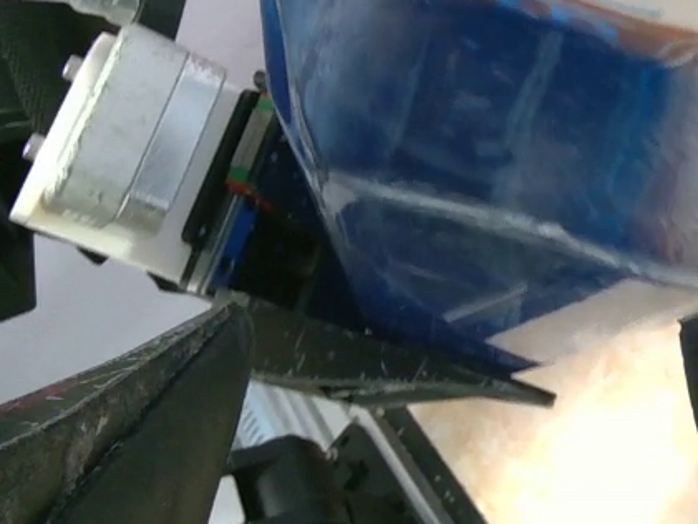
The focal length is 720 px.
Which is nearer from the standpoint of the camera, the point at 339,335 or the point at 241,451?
the point at 339,335

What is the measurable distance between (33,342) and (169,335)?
2.085ft

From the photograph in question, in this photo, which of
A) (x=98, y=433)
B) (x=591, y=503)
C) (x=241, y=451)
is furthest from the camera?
(x=241, y=451)

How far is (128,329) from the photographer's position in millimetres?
746

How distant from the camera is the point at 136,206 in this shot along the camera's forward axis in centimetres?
17.8

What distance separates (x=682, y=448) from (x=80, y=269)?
0.527 m

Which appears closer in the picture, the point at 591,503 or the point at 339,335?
the point at 339,335

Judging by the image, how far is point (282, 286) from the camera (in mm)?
217

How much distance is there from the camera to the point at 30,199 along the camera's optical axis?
0.577ft

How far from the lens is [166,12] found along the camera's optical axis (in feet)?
0.561

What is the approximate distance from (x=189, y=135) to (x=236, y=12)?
0.478 metres

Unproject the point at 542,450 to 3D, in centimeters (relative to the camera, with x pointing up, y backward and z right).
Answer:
(-13.3, -49.9, 13.7)

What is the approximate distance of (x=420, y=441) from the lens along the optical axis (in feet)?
1.909

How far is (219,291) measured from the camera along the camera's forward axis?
0.697 feet

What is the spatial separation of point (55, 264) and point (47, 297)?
0.034 metres

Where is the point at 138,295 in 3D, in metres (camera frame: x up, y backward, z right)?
(-0.031, -0.731, -0.194)

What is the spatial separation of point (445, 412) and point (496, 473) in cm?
7.1

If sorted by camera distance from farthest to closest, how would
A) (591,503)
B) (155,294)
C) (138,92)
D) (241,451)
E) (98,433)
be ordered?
(155,294) → (241,451) → (591,503) → (138,92) → (98,433)

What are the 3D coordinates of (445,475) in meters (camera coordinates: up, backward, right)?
(-0.163, -0.554, 0.075)

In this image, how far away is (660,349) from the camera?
460 mm

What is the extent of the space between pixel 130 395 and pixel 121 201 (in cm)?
8.1

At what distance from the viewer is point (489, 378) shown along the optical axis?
23.7 cm

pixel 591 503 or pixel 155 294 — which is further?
pixel 155 294
